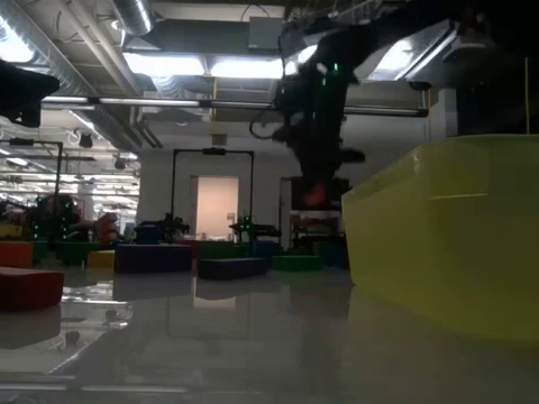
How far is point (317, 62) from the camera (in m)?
0.63
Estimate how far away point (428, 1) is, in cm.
54.2
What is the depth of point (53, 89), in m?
0.36
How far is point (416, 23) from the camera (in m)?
0.56
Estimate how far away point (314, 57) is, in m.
0.63
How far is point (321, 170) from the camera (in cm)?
65.3
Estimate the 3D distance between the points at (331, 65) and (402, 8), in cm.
13.5
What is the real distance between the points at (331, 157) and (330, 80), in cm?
13.2
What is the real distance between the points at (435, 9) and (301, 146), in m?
0.28
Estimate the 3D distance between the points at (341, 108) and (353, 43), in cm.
10.5
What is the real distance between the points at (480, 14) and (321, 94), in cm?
25.1
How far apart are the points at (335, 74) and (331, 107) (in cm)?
5.7
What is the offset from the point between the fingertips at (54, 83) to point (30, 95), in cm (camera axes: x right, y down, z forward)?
-2.1, 1.3, -0.4
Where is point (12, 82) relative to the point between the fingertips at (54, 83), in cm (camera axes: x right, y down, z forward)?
-3.5, 0.3, -1.1
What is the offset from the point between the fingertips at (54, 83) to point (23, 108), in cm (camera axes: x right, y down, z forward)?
-4.3, 2.0, 1.8
